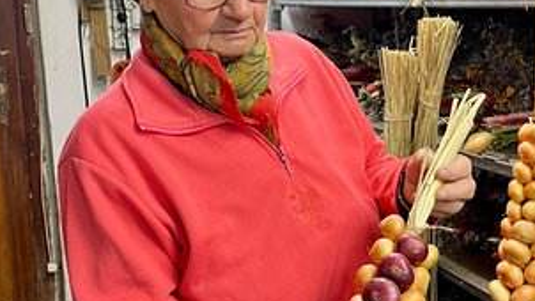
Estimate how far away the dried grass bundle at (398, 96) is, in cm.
187.6
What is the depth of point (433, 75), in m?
1.785
